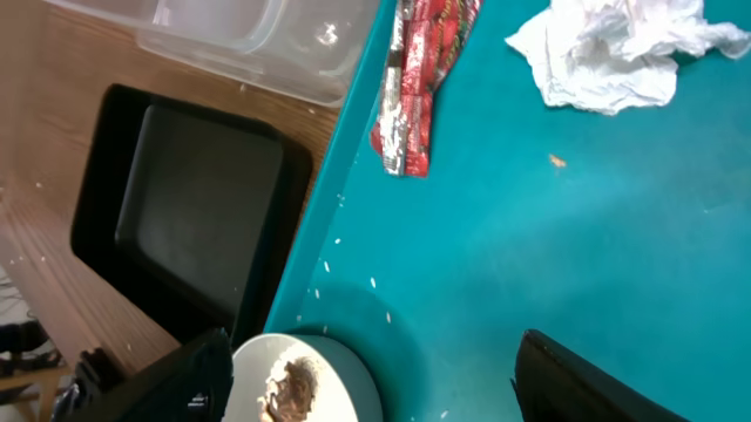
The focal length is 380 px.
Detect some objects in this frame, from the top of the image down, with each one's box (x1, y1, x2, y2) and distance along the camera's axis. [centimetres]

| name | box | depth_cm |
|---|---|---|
| crumpled white tissue | [506, 0, 751, 115] | 18.9 |
| red snack wrapper | [371, 0, 482, 177] | 22.5 |
| clear plastic container | [47, 0, 379, 107] | 23.2 |
| black plastic tray | [72, 86, 311, 347] | 37.0 |

